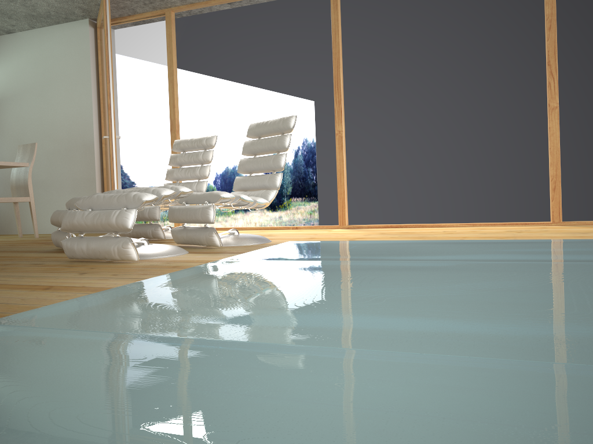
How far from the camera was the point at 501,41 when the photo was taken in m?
4.49

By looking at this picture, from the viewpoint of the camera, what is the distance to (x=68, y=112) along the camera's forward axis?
598 centimetres

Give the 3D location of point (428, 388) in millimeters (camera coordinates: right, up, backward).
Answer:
(224, -309, -869)

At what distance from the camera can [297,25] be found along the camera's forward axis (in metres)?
5.13

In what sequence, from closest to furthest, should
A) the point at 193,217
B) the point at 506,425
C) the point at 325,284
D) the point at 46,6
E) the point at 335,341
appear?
the point at 506,425 → the point at 335,341 → the point at 325,284 → the point at 193,217 → the point at 46,6

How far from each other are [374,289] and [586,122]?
3439 mm

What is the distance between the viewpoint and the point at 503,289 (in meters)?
1.69

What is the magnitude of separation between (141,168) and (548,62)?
63.9ft

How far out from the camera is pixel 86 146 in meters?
5.90

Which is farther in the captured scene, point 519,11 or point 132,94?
point 132,94

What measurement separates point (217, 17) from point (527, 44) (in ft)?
10.1

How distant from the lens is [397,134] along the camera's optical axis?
483 centimetres

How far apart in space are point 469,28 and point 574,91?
3.43ft

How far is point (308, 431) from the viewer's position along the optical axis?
2.39 feet

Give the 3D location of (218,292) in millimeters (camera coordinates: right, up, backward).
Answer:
(-279, -309, -1838)

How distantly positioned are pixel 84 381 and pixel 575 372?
0.90 meters

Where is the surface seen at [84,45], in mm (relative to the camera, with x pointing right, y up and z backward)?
(-2425, 1845, -5865)

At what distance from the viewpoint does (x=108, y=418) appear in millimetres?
797

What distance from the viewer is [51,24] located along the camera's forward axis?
5.98 m

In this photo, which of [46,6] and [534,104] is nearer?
[534,104]

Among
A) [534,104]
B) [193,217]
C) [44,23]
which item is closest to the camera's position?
[193,217]

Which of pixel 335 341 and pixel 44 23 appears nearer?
pixel 335 341

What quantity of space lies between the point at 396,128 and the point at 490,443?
434cm
